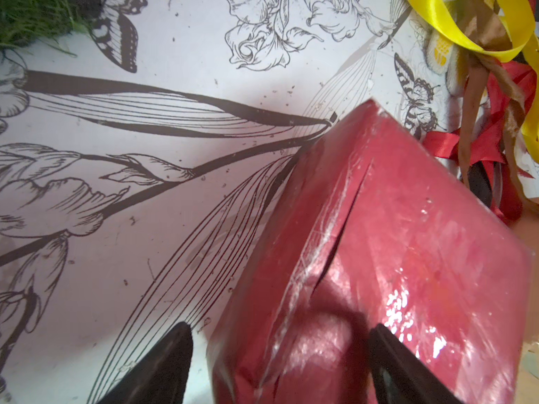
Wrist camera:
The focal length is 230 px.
Input: If I crop the image to keep only what lies left of the gripper, will the yellow ribbon located at (x=518, y=19) still be in the crop?
Output: No.
Input: If the robot shifts sideways to the camera's right, does it go away from or toward the dark red gift box located at (x=381, y=245)?
Output: Toward.
